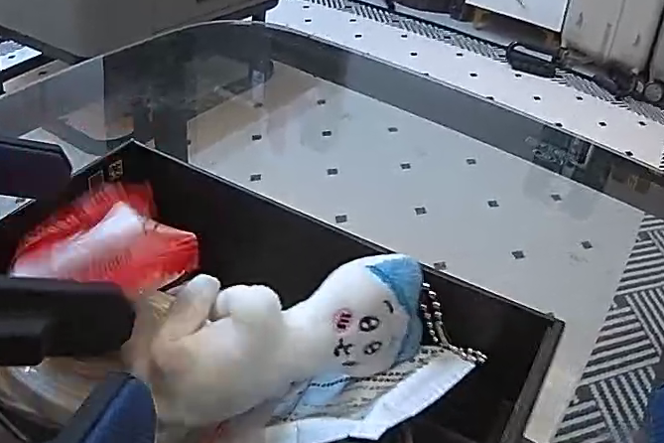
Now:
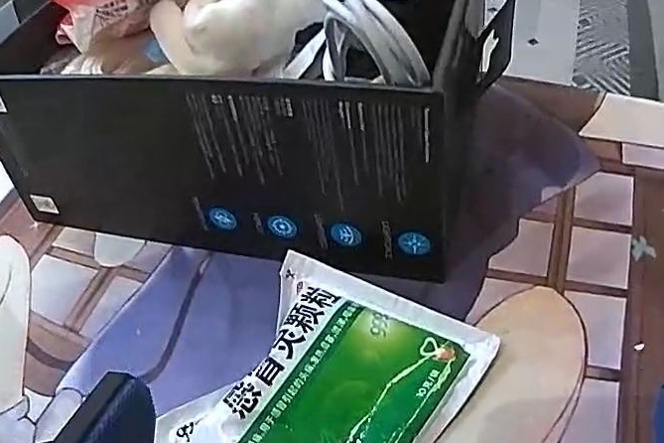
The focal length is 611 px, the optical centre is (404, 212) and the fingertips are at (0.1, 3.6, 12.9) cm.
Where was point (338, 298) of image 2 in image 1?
out of view
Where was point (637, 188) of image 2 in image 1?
out of view
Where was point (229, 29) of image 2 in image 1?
[202, 382]
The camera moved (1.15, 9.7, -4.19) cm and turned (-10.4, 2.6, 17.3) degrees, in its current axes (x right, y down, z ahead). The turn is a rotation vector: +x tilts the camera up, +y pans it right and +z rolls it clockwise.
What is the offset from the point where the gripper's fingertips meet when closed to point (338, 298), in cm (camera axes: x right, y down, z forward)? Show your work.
Match in image 1: out of view, so can't triangulate
Depth: about 17.7 cm
Right of the camera = (x - centre x) * depth / focal length = (338 - 404) * 17.7 / 611 = -1.9 cm
Down from the camera = (y - centre y) * depth / focal length = (298 - 212) * 17.7 / 611 = 2.5 cm
From the fingertips = (right, down, depth) - fingertips = (-1.9, 2.5, 17.7) - (0.1, 3.6, 12.9) = (-2.0, -1.1, 4.8) cm
If I closed now, would that point be between the fingertips? no
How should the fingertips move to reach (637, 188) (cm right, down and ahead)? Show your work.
Match in image 1: out of view, so can't triangulate
Depth: about 22.4 cm
Right of the camera: about 9.0 cm
Down from the camera: about -0.9 cm
From the fingertips = (right, down, depth) - fingertips = (9.0, -0.9, 22.4) - (0.1, 3.6, 12.9) = (8.9, -4.5, 9.5) cm
If I closed now, would that point be between the fingertips? no
